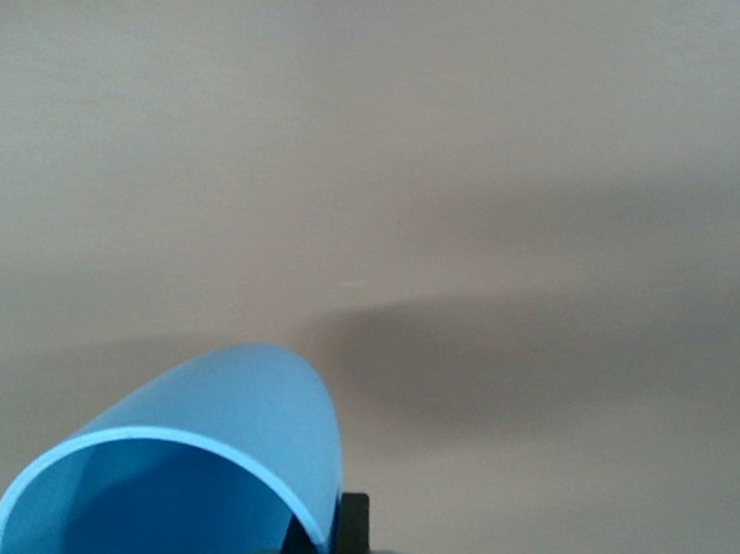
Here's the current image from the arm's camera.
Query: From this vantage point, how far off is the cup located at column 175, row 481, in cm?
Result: From the look of it, the cup located at column 175, row 481 is 19.5cm from the camera.
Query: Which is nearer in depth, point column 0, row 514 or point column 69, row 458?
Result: For point column 0, row 514 versus point column 69, row 458, closer to the camera is point column 0, row 514.
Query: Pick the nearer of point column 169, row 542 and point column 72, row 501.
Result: Between point column 169, row 542 and point column 72, row 501, the lens is nearest to point column 72, row 501.
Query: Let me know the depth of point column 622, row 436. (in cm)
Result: In camera coordinates, point column 622, row 436 has a depth of 31.8cm.
